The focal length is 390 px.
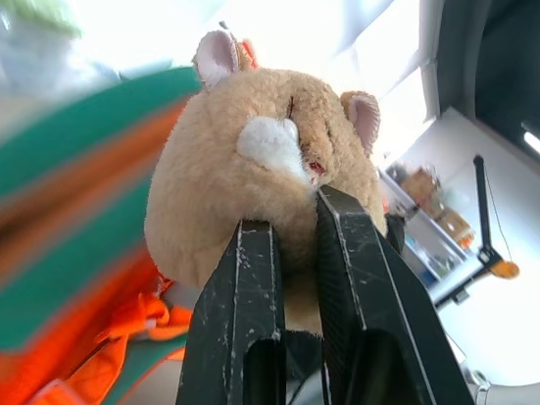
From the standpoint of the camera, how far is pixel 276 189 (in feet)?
0.282

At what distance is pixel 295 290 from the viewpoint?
0.089 meters

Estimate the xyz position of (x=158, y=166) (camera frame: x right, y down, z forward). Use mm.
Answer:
(-32, -10, 108)

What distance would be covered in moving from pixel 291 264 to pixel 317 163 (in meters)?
0.027

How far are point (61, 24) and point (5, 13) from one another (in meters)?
0.145

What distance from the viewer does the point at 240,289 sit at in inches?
2.54

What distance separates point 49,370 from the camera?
0.220m

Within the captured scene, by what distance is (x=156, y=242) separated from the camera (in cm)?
10.8

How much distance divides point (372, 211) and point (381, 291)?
0.048 meters

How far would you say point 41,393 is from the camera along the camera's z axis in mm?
220

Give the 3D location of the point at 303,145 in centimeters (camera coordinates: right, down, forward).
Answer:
(0.8, -1.5, 9.9)

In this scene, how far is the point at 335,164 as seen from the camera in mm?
102

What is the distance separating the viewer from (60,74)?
22.20 inches

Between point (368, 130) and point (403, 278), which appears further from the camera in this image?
point (368, 130)

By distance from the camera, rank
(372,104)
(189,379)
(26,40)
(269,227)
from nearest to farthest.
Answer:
(189,379) < (269,227) < (372,104) < (26,40)

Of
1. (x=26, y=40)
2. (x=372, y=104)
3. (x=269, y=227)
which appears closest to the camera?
(x=269, y=227)

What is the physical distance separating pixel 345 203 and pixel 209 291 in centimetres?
3.5

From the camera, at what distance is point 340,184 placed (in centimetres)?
10.1

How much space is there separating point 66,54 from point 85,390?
1.673 ft

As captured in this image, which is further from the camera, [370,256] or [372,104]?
[372,104]

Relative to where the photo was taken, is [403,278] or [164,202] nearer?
[403,278]

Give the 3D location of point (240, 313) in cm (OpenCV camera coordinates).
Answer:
(-0.5, 1.7, 6.1)
